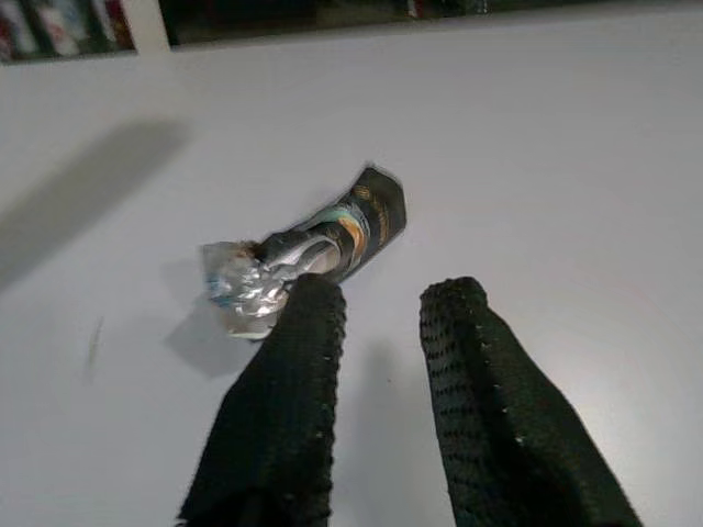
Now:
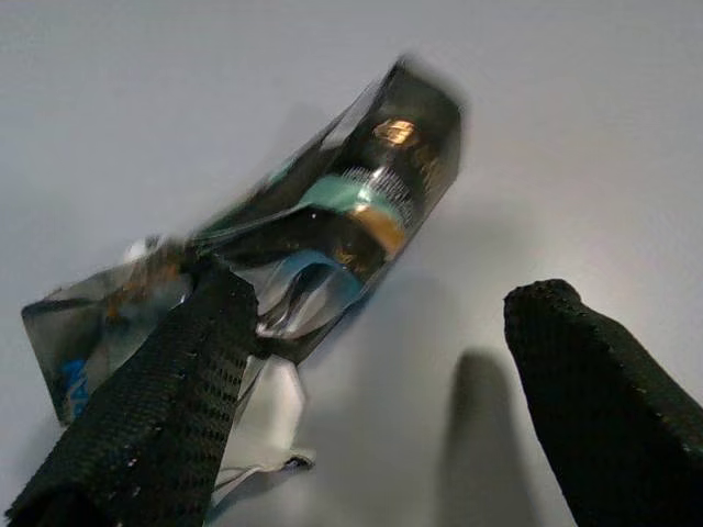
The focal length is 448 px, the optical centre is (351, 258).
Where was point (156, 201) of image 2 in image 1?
[232, 220]
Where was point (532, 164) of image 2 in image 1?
[444, 215]
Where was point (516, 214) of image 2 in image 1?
[428, 239]
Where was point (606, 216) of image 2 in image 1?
[480, 243]
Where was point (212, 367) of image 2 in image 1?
on the gripper
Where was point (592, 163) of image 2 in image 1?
[481, 217]
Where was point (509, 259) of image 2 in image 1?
[417, 259]
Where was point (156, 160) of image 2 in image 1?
[234, 201]
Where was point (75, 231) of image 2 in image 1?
[188, 230]
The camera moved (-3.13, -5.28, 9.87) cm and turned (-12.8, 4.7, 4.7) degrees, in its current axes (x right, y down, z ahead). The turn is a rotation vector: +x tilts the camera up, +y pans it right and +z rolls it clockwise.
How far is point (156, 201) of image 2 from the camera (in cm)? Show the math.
Match in image 1: (232, 220)
Lens distortion: small
Corrected for the turn = (232, 220) rotated by (12.8, -4.7, -4.7) degrees = (178, 125)
Shift in y = 125 - 201 = -76 px
Pixels from centre = 125 - 258 = -133 px
Depth = (focal length × move down - pixels from centre × move ahead) / shift = (448 × (-5.28) - (-133) × 9.87) / (-76) = (-2365.44 - (-1312.71)) / (-76) = -1052.73 / (-76) = 13.9 cm
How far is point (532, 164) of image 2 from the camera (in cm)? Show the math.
Match in image 1: (444, 215)
Lens distortion: small
Corrected for the turn = (444, 215) rotated by (12.8, -4.7, -4.7) degrees = (402, 105)
Shift in x = 402 - 532 = -130 px
Pixels from centre = 402 - 351 = 51 px
Depth = (focal length × move right - pixels from centre × move ahead) / shift = (448 × (-3.13) - 51 × 9.87) / (-130) = (-1402.24 - 503.37) / (-130) = -1905.61 / (-130) = 14.7 cm
